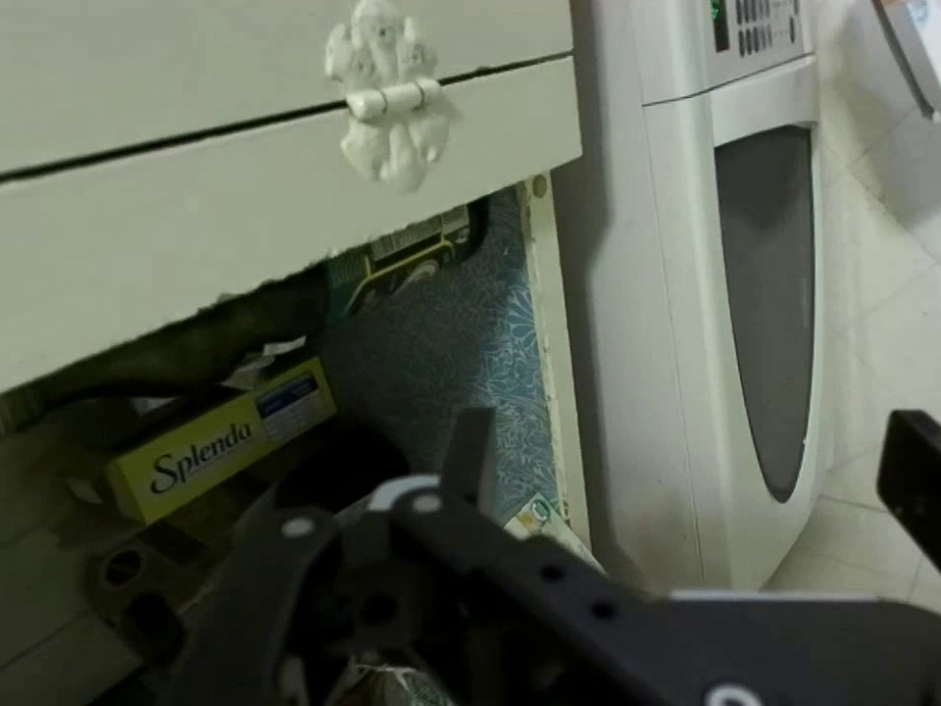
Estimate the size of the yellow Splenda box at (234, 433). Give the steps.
Physical span ≈ 15.1 cm
Edge pixels: (116, 500), (326, 382)
Span in the image = √((326 - 116)² + (500 - 382)²) = 241 px
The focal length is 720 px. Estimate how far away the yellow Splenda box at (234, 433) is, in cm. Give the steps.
Depth = focal length · physical span / span in the image = 720 · 15.1 / 241 = 45.1 cm
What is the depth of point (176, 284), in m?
0.20
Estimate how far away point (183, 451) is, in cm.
44.5
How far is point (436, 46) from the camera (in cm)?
25.9
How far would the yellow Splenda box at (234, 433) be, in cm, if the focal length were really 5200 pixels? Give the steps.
Depth = focal length · physical span / span in the image = 5200 · 15.1 / 241 = 325.8 cm
